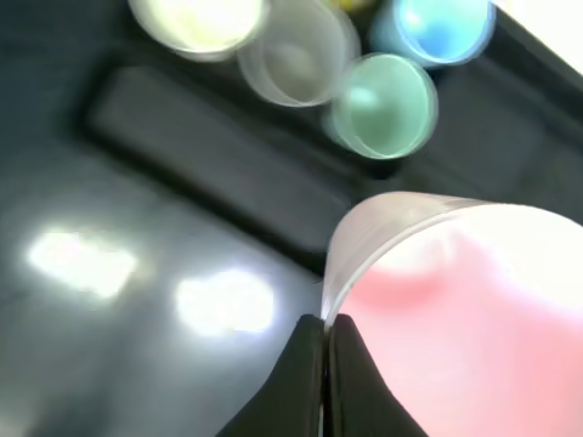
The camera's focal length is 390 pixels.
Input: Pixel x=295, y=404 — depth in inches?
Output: 2.5 in.
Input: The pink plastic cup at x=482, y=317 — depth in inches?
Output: 5.3 in.
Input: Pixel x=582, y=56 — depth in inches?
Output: 13.9 in.
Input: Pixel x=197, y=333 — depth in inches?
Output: 15.0 in.
